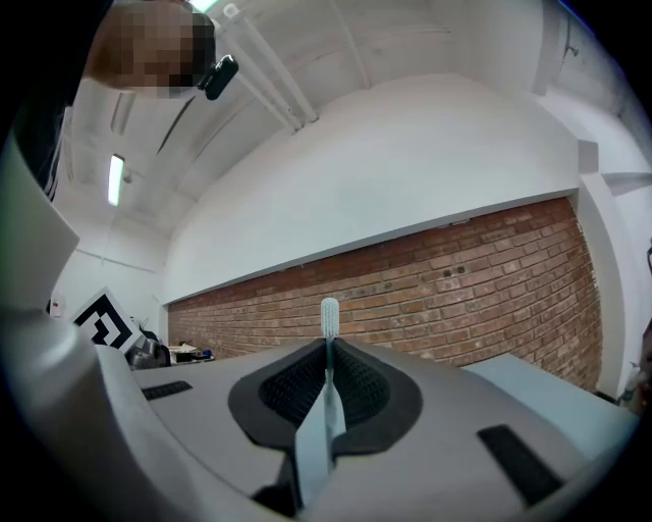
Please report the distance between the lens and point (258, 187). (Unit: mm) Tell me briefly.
Looking through the camera, point (258, 187) is about 1244 millimeters away.
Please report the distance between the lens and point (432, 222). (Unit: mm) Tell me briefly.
Looking through the camera, point (432, 222) is about 616 millimeters away.
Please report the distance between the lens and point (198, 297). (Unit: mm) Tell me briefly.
Looking through the camera, point (198, 297) is about 1615 millimeters away.
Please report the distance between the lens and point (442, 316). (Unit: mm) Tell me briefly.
Looking through the camera, point (442, 316) is about 595 millimeters away.
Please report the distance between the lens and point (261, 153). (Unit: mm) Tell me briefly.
Looking through the camera, point (261, 153) is about 1443 millimeters away.
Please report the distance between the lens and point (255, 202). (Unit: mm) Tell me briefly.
Looking through the camera, point (255, 202) is about 1197 millimeters away.
